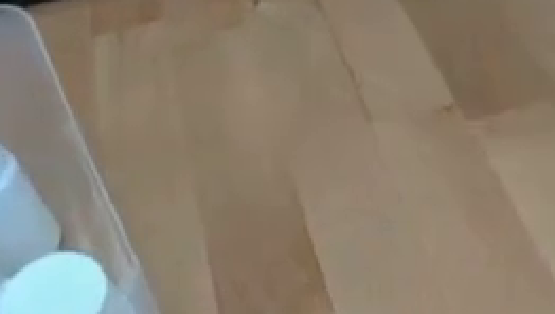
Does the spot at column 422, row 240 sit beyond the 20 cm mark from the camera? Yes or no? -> yes
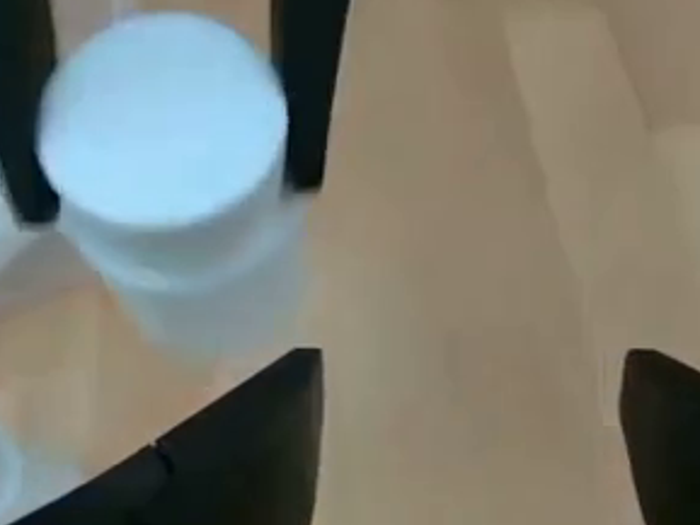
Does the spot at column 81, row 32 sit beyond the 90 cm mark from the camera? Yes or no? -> no
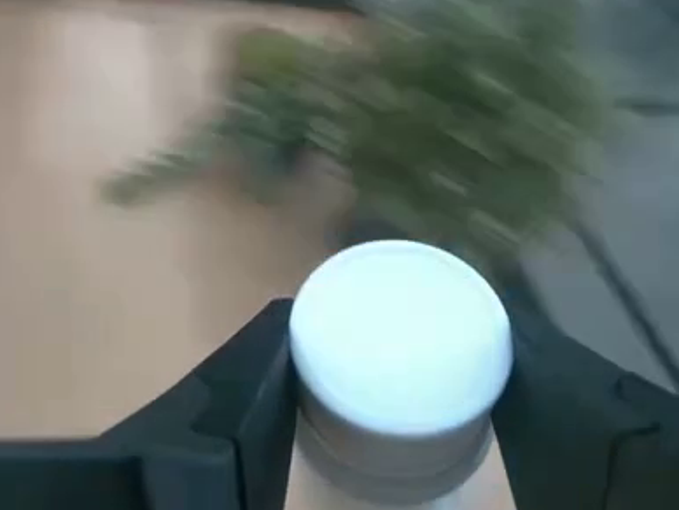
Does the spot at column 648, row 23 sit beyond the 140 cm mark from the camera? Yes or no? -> yes
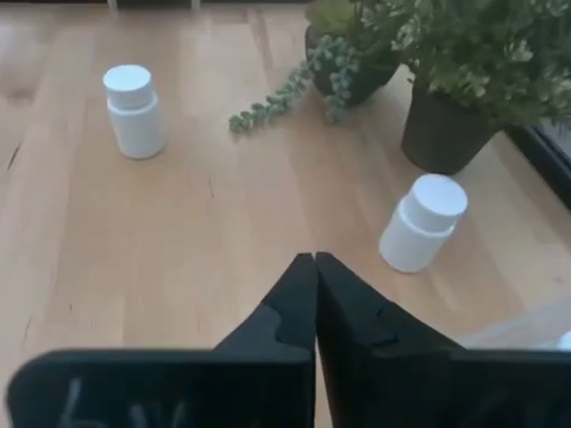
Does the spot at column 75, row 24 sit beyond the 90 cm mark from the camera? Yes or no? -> no
